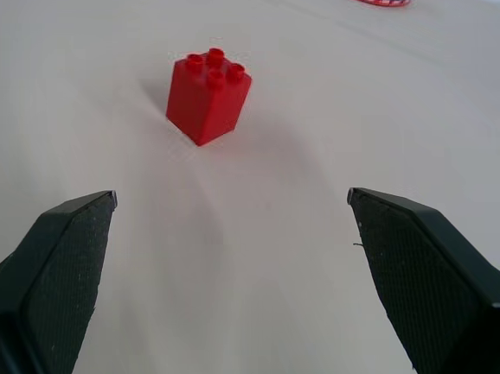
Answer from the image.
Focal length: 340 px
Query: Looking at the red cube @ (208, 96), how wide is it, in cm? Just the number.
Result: 4
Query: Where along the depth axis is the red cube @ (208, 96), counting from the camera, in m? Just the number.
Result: 0.18
